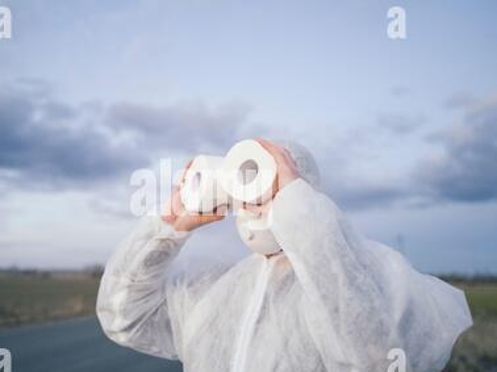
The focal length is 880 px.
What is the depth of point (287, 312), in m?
1.673
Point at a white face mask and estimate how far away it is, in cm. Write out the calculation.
Position in the image: (257, 232)
Endpoints: (238, 209), (274, 253)
Apparent span = sqrt((274 - 238)^2 + (253 - 209)^2) = 57 px
True span ≈ 11.0 cm
Distance = focal length * true span / apparent span = 880 * 11.0 / 57 = 169.8 cm
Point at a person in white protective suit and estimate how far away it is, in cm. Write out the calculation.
Position in the image: (283, 301)
Endpoints: (101, 283), (470, 322)
Apparent span = sqrt((470 - 101)^2 + (322 - 283)^2) = 371 px
True span ≈ 68.8 cm
Distance = focal length * true span / apparent span = 880 * 68.8 / 371 = 163.2 cm
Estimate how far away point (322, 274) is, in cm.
149.4
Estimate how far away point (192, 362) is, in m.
1.789
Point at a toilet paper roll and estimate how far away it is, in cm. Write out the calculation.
Position in the image: (249, 172)
Endpoints: (246, 139), (251, 203)
Apparent span = sqrt((251 - 246)^2 + (203 - 139)^2) = 64 px
True span ≈ 11.4 cm
Distance = focal length * true span / apparent span = 880 * 11.4 / 64 = 156.8 cm
